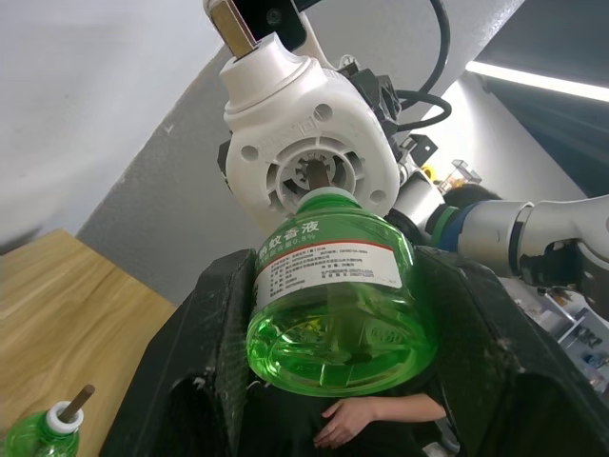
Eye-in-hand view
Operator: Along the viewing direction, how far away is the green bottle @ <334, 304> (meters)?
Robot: About 0.074 meters.
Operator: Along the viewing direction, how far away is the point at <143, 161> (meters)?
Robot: About 0.680 meters.
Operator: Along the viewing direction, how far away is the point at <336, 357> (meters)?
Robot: About 0.086 meters.
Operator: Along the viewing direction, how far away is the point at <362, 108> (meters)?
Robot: About 0.116 meters.
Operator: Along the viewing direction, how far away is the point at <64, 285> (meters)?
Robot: About 0.413 meters.
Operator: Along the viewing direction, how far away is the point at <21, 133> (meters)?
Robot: About 0.337 meters.
